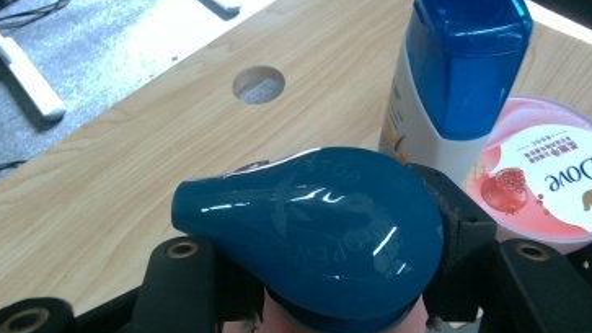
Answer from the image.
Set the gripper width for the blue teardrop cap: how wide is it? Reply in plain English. Close to 0.045 metres.
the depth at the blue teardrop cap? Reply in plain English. Somewhere near 0.073 metres.
